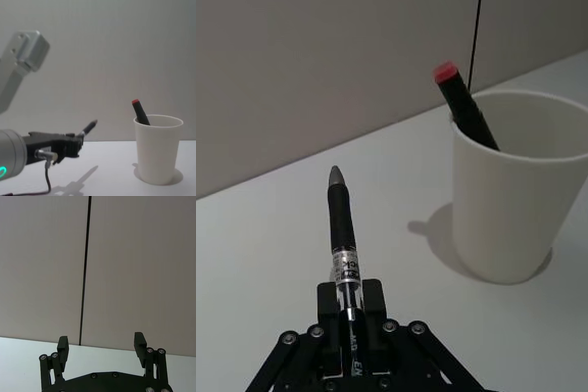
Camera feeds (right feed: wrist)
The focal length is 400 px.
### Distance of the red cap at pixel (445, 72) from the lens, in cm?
about 22.3 centimetres

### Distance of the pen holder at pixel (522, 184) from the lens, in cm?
about 21.9 centimetres

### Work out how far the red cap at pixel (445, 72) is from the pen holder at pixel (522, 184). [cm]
about 7.4 centimetres

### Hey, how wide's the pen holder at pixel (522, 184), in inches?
about 3.1 inches

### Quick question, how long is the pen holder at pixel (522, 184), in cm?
about 12.5 centimetres

